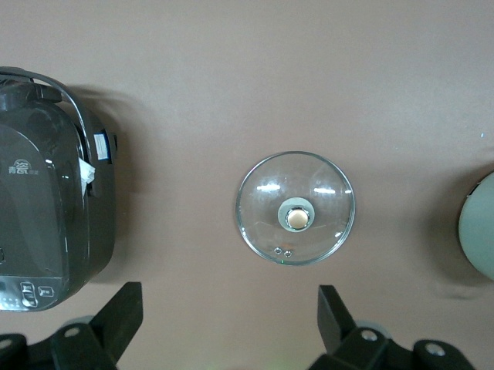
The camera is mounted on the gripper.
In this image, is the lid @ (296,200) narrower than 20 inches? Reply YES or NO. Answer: YES.
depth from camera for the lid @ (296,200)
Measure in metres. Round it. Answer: Approximately 0.58 metres.
